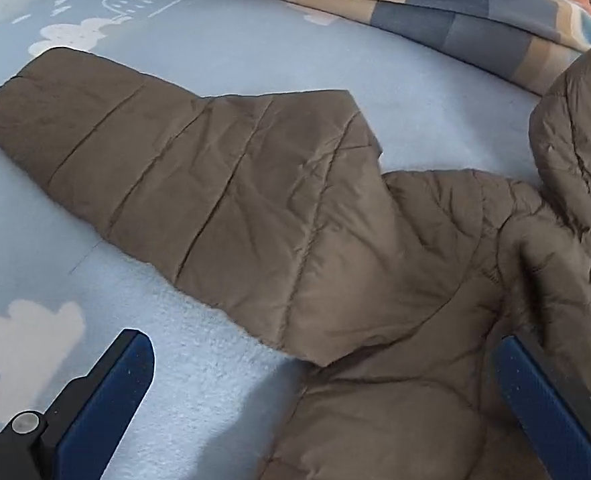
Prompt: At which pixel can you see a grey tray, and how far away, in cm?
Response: I don't see any grey tray in this image.

Prompt: Find a brown quilted hooded jacket. Give the pixel, then the depth in cm.
Response: (x=363, y=438), 19.9 cm

